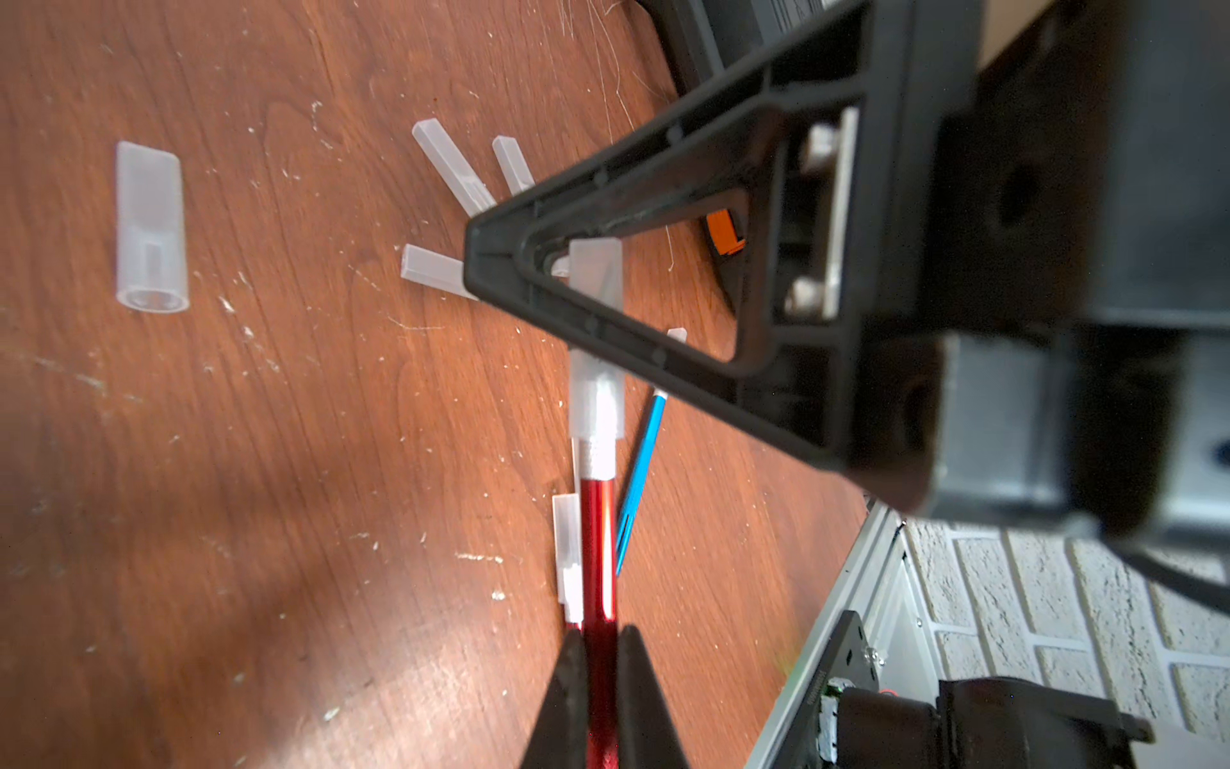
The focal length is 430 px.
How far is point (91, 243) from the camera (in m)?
0.108
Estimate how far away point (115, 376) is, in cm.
10.6
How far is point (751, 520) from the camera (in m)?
0.307
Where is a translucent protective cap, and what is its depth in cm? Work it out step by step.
Location: (151, 260)
Edge pixels: (152, 148), (152, 312)
Span in the image = 312 − 148 = 164 px
Actual span ≈ 4.3 cm
Depth = focal length × actual span ÷ span in the image = 430 × 4.3 ÷ 164 = 11.3 cm
